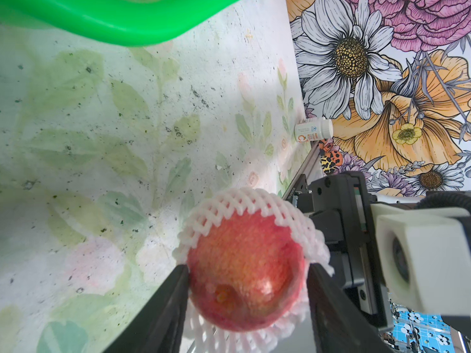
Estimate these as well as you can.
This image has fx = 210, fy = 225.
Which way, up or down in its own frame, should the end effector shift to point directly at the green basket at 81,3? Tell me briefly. Shift up.
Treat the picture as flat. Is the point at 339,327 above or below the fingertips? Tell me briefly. The point at 339,327 appears below the fingertips in the picture.
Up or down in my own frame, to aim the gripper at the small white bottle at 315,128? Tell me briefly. Go down.
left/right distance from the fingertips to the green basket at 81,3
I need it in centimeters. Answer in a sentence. The sideways correction needed to align the end effector with the green basket at 81,3 is 5.3 cm to the left.
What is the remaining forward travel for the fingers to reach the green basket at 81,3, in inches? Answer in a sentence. The axial distance from the jaws to the green basket at 81,3 is 0.7 in.
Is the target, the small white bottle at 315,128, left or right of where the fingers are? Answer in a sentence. The side of the gripper that the small white bottle at 315,128 is on is the right.
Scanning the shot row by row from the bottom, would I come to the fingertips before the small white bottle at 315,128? Yes.
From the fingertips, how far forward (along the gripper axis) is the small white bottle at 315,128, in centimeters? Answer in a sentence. The approach-axis offset between the TCP and the small white bottle at 315,128 is 39.7 cm.
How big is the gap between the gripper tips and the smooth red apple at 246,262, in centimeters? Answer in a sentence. The distance separating the smooth red apple at 246,262 from the fingertips is 1.4 cm.
